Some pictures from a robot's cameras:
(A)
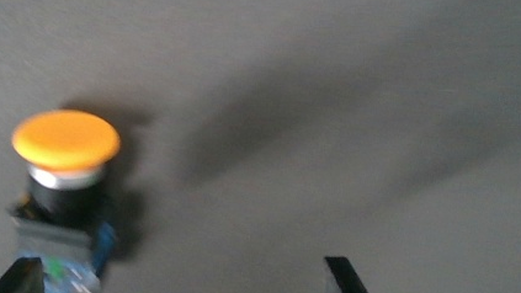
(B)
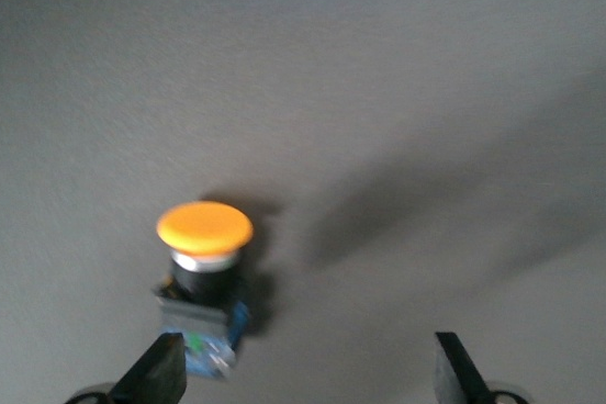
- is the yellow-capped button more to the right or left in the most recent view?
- Left.
